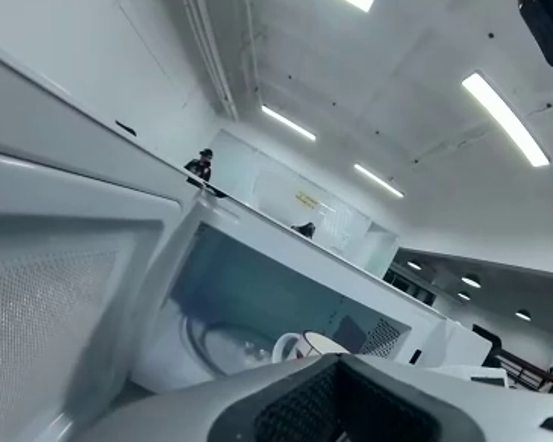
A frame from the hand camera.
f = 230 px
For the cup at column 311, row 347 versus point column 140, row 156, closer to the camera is point column 140, row 156.
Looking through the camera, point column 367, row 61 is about 2.89 m away.
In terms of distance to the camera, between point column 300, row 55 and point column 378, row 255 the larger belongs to point column 378, row 255.
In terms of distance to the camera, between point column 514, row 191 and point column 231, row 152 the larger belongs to point column 231, row 152.
